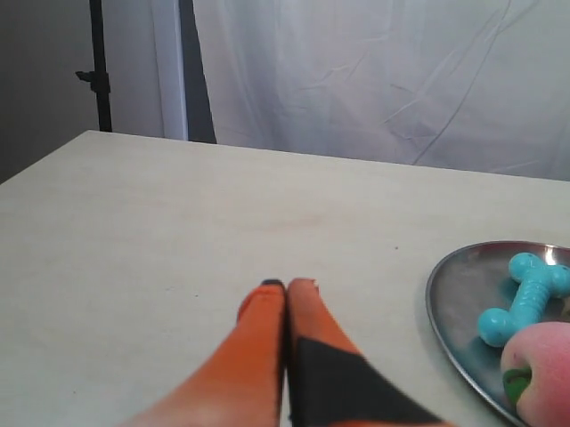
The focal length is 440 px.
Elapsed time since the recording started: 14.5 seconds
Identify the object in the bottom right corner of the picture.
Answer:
It is a pink, rounded object that looks like a toy peach, with a bit of green at its lower left.
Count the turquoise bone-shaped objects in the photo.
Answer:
One
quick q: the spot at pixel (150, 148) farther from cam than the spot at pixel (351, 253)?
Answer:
yes
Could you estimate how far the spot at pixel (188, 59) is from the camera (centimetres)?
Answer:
97.0
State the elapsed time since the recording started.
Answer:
The elapsed time since the recording started is 14.5 seconds.
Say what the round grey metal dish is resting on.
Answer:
The pale tabletop
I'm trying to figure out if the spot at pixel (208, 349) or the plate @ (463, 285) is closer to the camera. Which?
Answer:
spot at pixel (208, 349)
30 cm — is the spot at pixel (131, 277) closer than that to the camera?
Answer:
no
